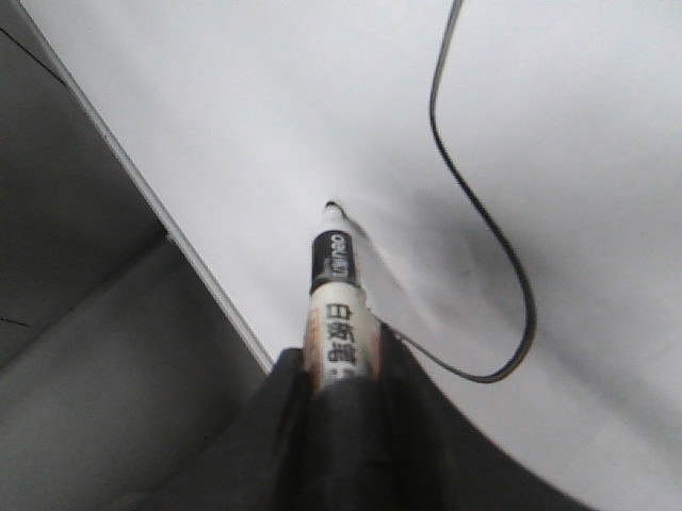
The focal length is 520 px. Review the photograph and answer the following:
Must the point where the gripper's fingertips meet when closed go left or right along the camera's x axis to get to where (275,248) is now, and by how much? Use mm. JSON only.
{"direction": "left", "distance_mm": 33}

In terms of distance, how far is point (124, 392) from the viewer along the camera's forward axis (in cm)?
109.9

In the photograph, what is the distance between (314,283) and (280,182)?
85 millimetres

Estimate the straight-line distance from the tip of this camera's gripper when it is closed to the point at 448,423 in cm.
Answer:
3.9

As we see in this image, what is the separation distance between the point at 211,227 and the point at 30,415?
106.7cm

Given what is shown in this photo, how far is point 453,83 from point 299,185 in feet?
0.30

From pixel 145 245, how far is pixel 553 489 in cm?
120.2

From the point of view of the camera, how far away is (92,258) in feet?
3.63

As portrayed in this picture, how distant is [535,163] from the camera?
0.13 metres

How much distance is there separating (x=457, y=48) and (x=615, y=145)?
0.04 meters

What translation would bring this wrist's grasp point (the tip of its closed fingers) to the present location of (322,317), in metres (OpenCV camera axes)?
(-0.007, -0.013, 0.016)

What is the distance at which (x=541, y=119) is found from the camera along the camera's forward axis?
0.12 metres

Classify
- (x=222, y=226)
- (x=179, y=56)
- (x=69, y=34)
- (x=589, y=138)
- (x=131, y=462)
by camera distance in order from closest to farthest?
(x=589, y=138) → (x=179, y=56) → (x=222, y=226) → (x=69, y=34) → (x=131, y=462)

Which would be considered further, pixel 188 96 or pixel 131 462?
pixel 131 462

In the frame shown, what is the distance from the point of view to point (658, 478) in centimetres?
13.2

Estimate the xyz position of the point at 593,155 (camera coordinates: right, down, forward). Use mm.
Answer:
(55, -19, 114)

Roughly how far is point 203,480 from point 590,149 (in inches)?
3.92

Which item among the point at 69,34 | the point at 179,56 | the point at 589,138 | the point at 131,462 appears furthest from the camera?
the point at 131,462

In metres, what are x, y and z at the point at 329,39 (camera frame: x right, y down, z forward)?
(-0.002, -0.063, 0.164)

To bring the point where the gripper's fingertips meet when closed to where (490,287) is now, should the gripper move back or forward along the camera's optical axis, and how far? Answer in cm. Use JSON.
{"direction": "forward", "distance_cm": 3.6}

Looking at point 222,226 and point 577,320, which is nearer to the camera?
point 577,320

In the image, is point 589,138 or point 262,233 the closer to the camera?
point 589,138

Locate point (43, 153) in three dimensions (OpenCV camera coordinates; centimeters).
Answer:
(-46.7, -14.2, 84.0)

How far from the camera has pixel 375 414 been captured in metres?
0.08

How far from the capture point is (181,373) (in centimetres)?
108.4

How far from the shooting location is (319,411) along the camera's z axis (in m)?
0.09

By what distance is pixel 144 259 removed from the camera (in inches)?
47.23
